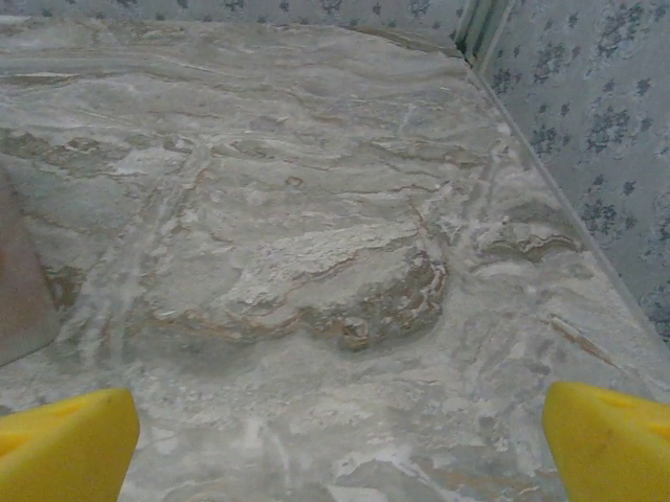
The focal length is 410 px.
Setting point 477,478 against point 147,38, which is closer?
point 477,478

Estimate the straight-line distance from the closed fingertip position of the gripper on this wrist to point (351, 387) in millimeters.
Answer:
159

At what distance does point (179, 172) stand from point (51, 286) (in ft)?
0.407

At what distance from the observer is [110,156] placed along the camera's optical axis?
33.0 centimetres

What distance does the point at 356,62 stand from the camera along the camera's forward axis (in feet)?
1.502

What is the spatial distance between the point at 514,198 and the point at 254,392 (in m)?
0.273

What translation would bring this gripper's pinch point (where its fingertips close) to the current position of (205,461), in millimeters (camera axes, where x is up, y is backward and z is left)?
(-75, -120, 70)

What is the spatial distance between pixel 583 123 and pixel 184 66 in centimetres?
41.1

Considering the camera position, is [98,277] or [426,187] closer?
[98,277]

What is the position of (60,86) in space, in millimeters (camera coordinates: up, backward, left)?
(152, -371, 254)

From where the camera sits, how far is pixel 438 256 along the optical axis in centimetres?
31.1

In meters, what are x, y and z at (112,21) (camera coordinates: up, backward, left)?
(0.254, -0.446, 0.247)

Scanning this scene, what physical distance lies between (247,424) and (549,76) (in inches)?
18.36

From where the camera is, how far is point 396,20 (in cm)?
52.1

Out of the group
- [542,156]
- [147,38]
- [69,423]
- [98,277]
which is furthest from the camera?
[542,156]

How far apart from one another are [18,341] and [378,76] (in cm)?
39.6

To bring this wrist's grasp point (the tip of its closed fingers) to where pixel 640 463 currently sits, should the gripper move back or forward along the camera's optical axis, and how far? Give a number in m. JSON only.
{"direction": "back", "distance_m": 0.027}

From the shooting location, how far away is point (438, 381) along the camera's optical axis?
0.254 meters

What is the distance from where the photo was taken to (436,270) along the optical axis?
0.304 metres

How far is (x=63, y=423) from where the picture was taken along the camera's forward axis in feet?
0.243

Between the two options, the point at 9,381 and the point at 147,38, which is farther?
the point at 147,38

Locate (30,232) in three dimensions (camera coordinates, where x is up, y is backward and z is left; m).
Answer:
(0.013, -0.278, 0.210)

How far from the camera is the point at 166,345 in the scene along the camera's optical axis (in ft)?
0.807

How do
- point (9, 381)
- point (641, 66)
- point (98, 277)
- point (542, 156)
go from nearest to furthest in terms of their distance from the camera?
1. point (9, 381)
2. point (98, 277)
3. point (641, 66)
4. point (542, 156)

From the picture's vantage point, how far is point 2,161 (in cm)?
31.3

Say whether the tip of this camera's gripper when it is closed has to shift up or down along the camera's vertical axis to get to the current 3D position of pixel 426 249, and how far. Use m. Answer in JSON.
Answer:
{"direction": "up", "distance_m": 0.037}

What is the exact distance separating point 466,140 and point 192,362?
31.8 cm
